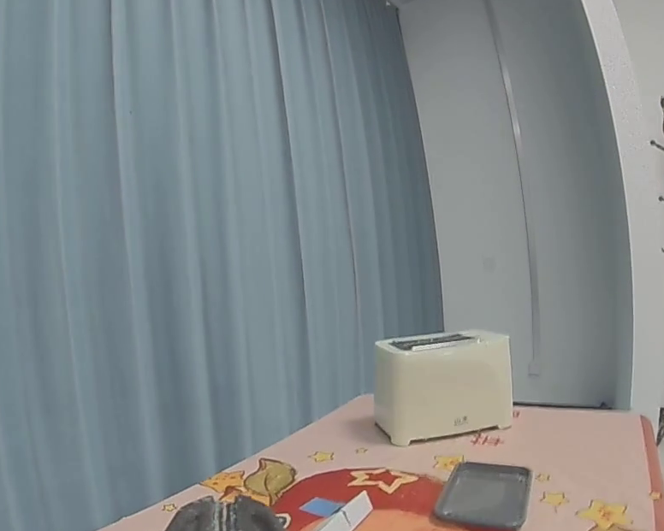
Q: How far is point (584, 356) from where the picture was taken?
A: Approximately 2643 mm.
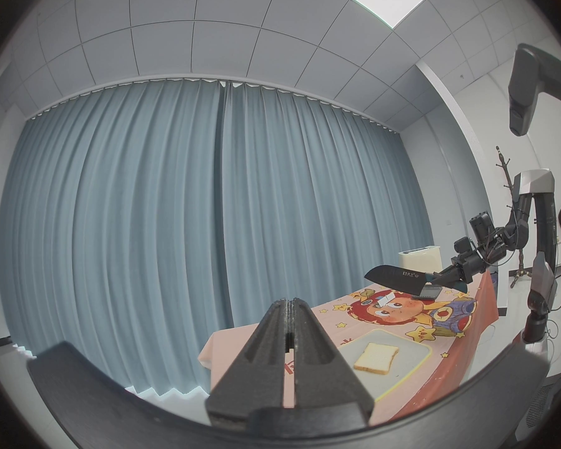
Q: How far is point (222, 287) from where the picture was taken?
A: Approximately 1030 mm.
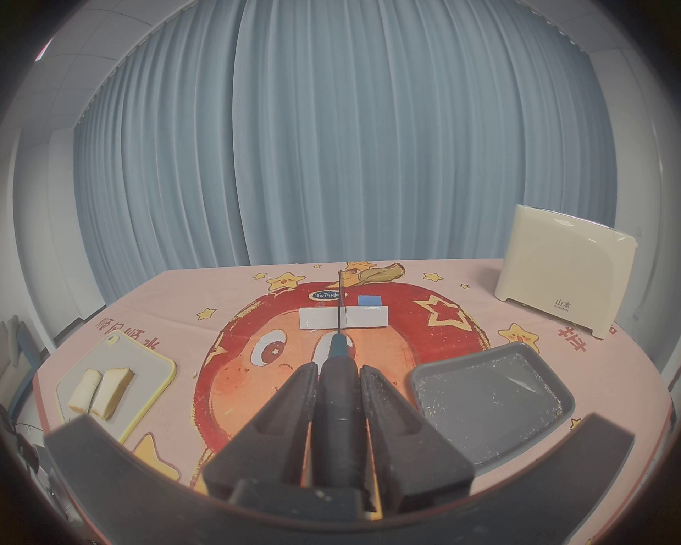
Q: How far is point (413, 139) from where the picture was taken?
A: Approximately 723 mm.
